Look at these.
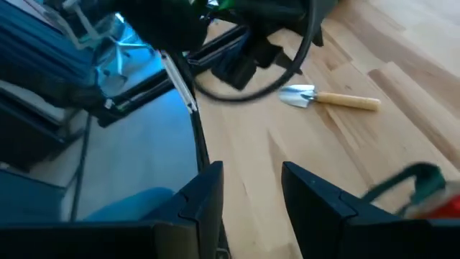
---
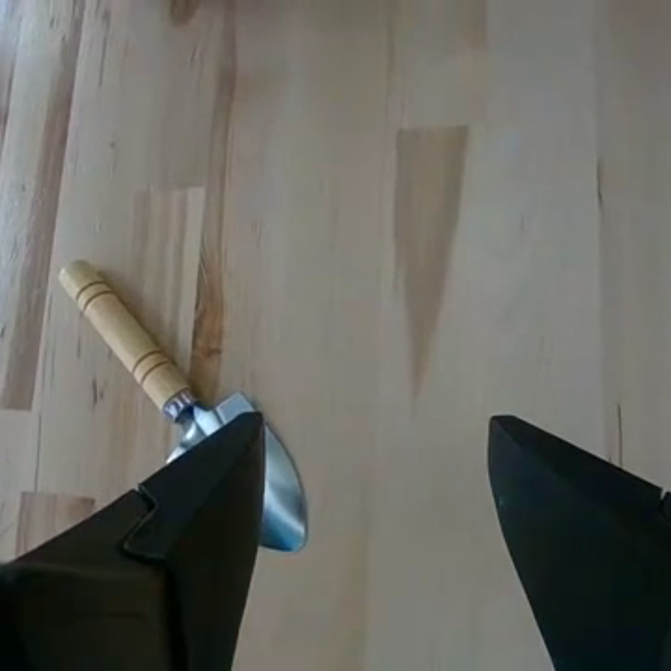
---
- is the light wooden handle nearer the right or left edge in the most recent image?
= left
